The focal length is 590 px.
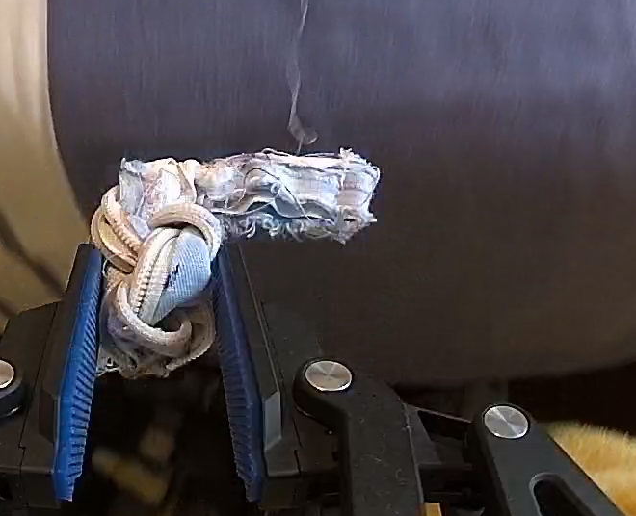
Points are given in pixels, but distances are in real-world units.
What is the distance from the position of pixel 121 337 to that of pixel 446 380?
0.891 ft

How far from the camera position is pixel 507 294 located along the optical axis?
24.3cm

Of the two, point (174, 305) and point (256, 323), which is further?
point (174, 305)

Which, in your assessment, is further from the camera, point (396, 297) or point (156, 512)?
point (156, 512)

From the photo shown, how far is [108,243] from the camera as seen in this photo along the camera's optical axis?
0.380 feet

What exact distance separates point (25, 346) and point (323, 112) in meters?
0.122

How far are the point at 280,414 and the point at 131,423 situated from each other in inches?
20.48

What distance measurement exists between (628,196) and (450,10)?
98mm

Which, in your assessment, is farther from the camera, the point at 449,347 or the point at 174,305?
the point at 449,347

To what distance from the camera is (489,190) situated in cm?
19.6

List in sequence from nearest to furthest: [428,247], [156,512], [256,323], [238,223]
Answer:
[256,323] < [238,223] < [428,247] < [156,512]

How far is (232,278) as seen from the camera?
10.9cm

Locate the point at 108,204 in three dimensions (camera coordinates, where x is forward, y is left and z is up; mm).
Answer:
(120, 44, 11)

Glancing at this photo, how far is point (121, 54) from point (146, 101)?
0.017m

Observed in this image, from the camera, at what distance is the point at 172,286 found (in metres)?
0.114

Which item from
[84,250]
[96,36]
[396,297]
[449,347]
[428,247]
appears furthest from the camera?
[449,347]

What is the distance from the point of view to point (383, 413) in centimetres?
7.8

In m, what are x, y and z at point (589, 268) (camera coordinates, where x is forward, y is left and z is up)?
(0.230, -0.114, -0.010)

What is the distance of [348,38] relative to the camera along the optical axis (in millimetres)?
173

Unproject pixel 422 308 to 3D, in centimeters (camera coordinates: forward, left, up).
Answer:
(25.1, -4.5, -2.2)

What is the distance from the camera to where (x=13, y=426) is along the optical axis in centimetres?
7.0

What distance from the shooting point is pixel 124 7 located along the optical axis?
167mm
